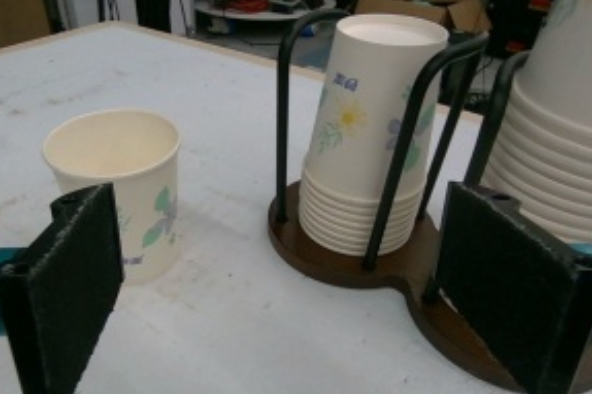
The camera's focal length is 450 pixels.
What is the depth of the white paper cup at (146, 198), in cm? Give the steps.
True size ≈ 8.8 cm
Endpoints: (87, 116), (179, 243)
Size in the image = √((179 − 87)² + (243 − 116)²) = 157 px
Depth = focal length × true size ÷ size in the image = 450 × 8.8 ÷ 157 = 25.2 cm
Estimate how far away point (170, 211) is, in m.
0.243
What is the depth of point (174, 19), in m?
1.634
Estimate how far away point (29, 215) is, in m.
0.312
